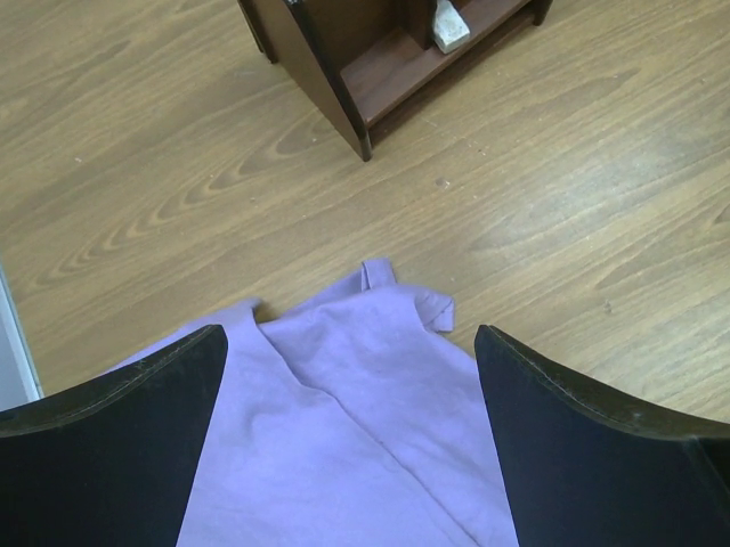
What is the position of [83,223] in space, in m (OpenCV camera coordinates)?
(-0.241, -0.047, 0.374)

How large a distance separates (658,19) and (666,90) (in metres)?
0.060

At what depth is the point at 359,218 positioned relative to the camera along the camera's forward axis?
35.0 cm

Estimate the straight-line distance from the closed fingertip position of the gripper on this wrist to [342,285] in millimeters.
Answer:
188

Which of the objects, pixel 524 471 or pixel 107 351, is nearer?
pixel 524 471

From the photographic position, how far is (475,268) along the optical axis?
0.335 meters

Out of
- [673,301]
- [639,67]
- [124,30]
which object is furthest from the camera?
[124,30]

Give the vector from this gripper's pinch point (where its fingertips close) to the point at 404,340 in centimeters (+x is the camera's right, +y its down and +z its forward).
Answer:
(3.0, 2.1, 14.3)

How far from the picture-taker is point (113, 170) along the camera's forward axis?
0.379 meters

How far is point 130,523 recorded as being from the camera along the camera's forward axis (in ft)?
0.303

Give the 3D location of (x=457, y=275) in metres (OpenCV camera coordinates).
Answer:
(0.067, -0.003, 0.335)

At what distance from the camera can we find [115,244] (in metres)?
0.369

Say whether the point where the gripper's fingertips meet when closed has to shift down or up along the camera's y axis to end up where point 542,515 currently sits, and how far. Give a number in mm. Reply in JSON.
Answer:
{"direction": "down", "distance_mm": 32}

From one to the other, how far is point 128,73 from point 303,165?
0.613 ft

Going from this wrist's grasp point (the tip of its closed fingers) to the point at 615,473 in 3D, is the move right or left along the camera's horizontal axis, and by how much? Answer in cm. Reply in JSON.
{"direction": "right", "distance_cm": 4.4}

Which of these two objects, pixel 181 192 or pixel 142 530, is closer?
pixel 142 530

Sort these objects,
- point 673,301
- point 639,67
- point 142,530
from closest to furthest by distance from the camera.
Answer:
1. point 142,530
2. point 673,301
3. point 639,67

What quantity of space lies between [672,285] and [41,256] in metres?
0.499

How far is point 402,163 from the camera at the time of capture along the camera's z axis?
1.157 feet

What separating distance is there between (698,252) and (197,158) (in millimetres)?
394

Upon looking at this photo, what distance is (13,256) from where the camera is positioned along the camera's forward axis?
0.377 meters

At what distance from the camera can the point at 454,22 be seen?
0.996 ft

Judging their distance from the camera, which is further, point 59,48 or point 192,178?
point 59,48

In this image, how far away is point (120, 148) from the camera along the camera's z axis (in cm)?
38.1

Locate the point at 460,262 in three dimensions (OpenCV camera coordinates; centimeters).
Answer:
(6.9, -1.2, 33.6)

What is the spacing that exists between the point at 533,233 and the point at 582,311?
6.7cm

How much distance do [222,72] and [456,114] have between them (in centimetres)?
20.3
